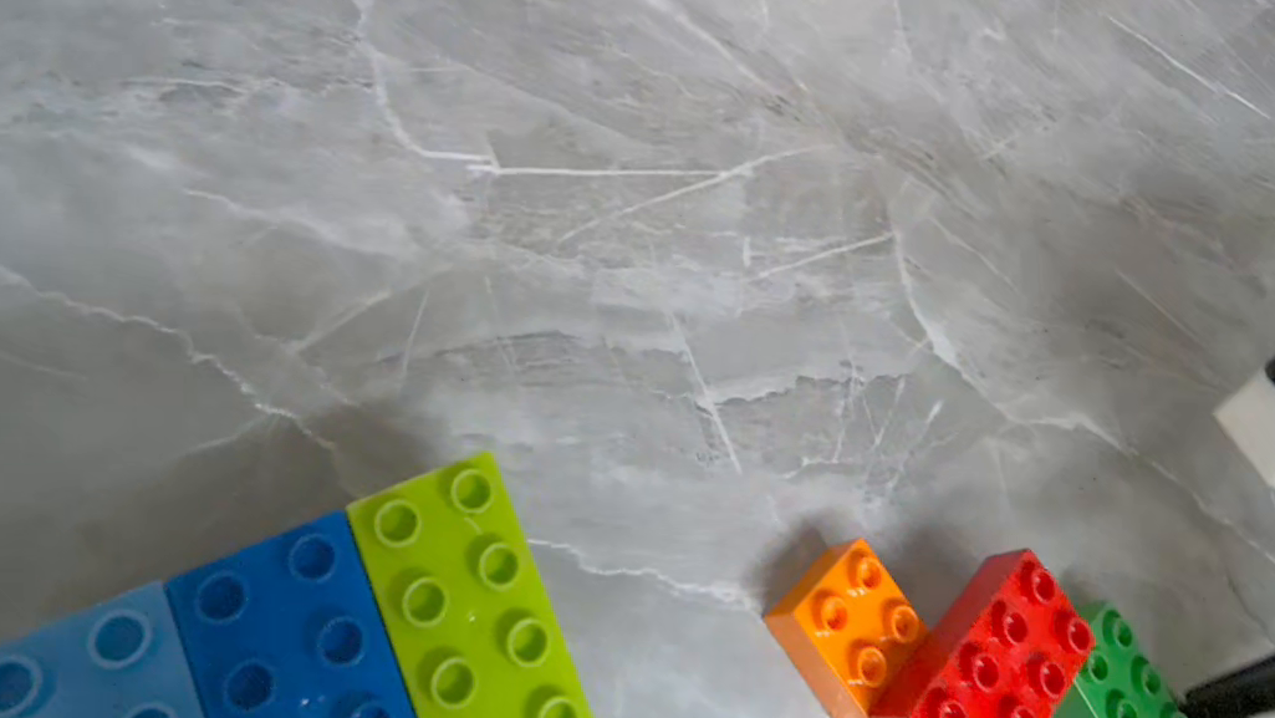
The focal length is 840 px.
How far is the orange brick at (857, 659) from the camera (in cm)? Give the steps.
Actual size ≈ 3.6 cm
Endpoints: (813, 691), (918, 617)
Size in the image = √((918 − 813)² + (691 − 617)²) = 128 px
Depth = focal length × actual size / size in the image = 840 × 3.6 / 128 = 23.6 cm
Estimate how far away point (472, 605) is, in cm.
17.6
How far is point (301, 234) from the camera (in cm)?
22.5
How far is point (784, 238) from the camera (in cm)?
29.5
